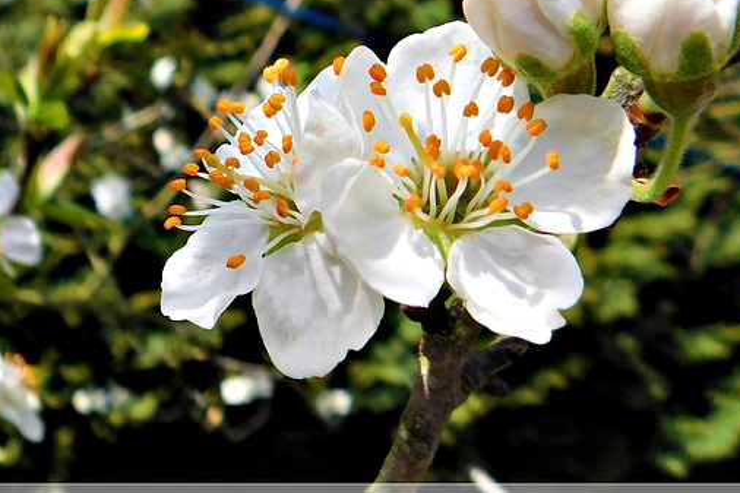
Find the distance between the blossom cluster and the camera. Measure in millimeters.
roughly 90 millimeters
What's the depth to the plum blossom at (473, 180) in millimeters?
roughly 88 millimeters
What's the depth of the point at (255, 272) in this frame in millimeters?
roughly 86 millimeters
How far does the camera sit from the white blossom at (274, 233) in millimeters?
roughly 88 millimeters
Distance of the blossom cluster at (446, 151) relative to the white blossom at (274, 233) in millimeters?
roughly 16 millimeters
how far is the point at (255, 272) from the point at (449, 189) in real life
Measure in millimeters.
roughly 18 millimeters
